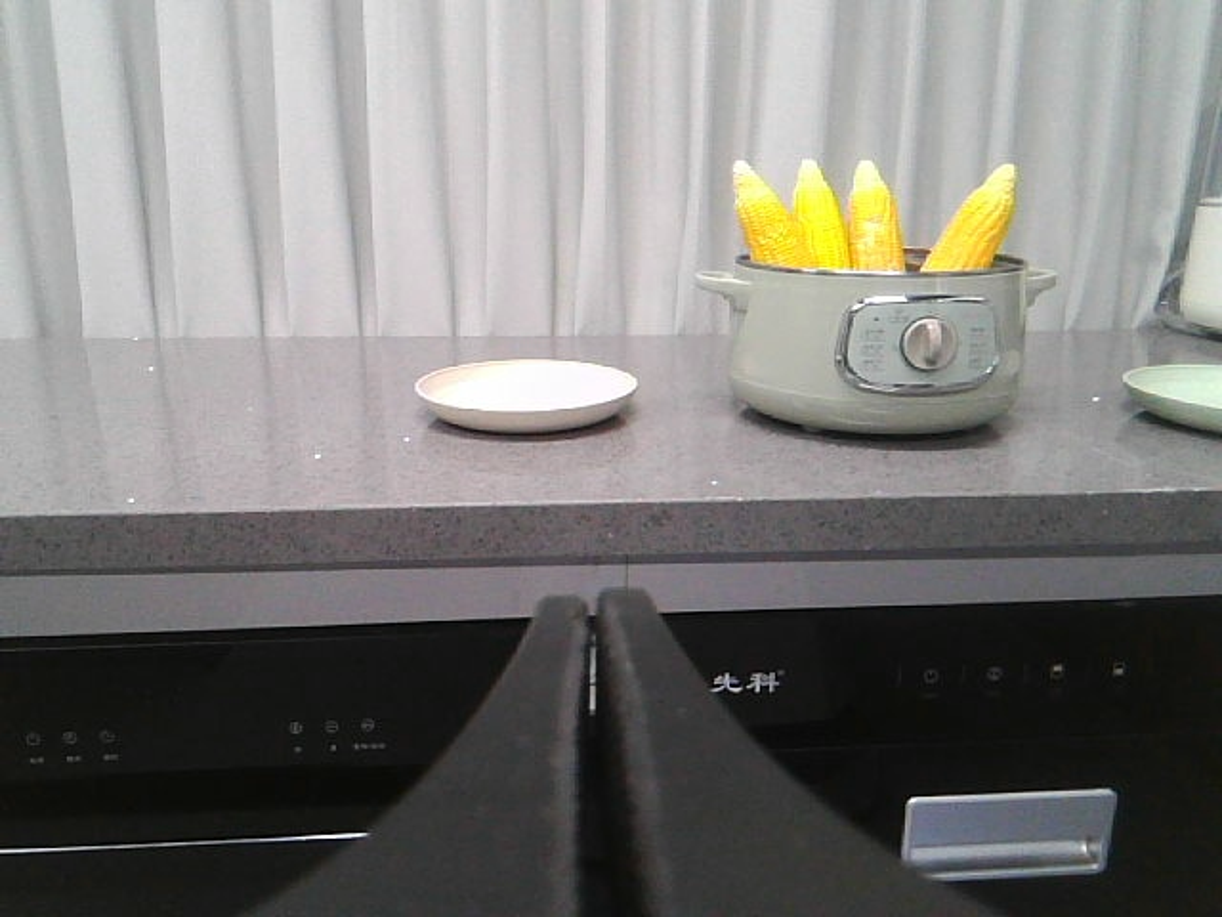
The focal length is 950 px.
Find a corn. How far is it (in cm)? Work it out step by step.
Location: (869, 214)
Opposite edges: (846, 218), (897, 214)
Apparent size = sqrt((897 - 846)^2 + (218 - 214)^2) = 51 px
Real size ≈ 4.5 cm
Distance from the camera = focal length * real size / apparent size = 950 * 4.5 / 51 = 83.8 cm
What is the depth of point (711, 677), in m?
0.671
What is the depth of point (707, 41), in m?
1.120
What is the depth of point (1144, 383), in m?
0.862
